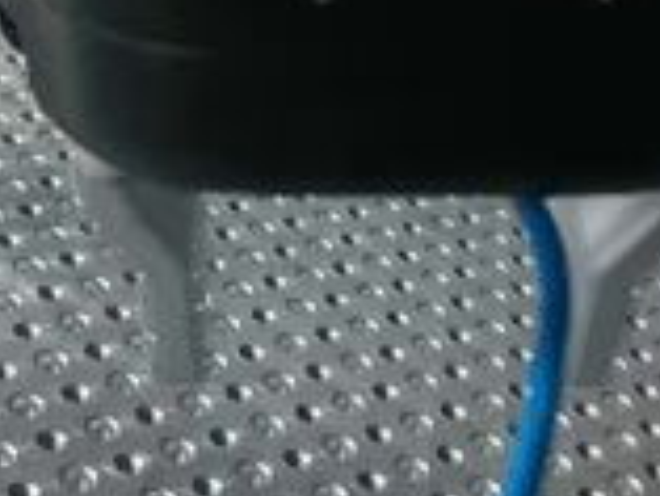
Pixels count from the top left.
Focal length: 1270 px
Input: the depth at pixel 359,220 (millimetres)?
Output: approx. 447 millimetres
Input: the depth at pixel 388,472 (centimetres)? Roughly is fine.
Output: approx. 34 centimetres
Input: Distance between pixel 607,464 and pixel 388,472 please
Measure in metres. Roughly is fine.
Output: approx. 0.07 metres
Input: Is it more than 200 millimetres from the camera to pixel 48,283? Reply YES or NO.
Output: YES
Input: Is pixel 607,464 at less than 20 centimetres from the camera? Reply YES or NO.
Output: NO
